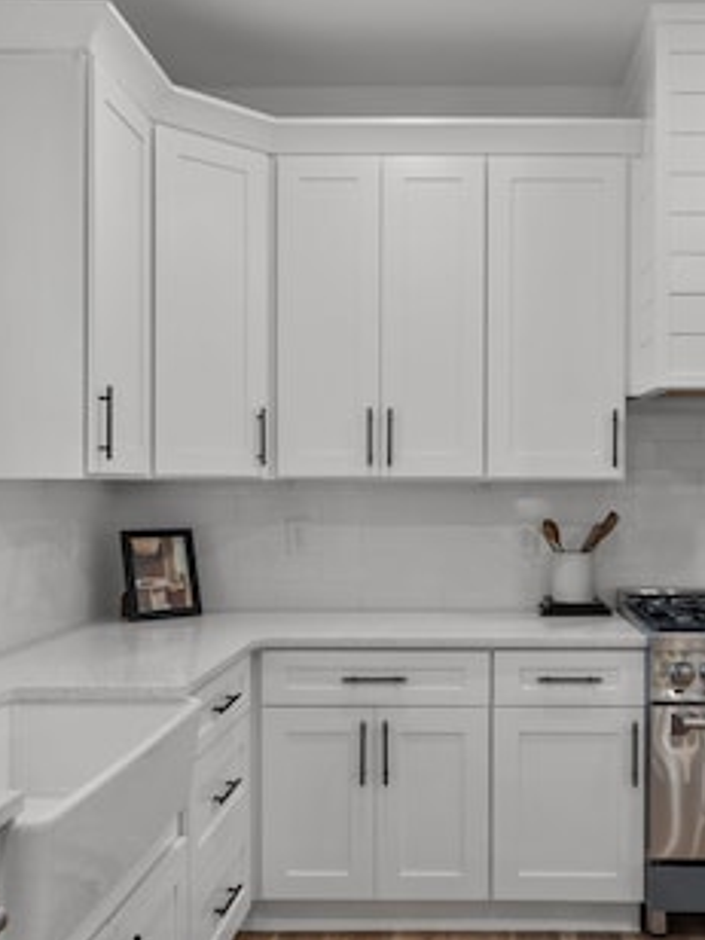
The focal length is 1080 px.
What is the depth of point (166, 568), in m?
3.580
